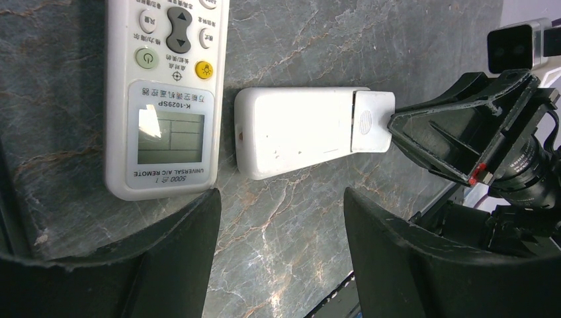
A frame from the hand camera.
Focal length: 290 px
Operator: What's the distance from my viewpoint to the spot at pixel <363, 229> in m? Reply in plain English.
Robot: Looks like 0.112 metres.
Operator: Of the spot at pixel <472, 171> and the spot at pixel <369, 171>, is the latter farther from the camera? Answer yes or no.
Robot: Yes.
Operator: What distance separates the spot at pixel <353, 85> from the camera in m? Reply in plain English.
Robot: That's 0.249 metres.
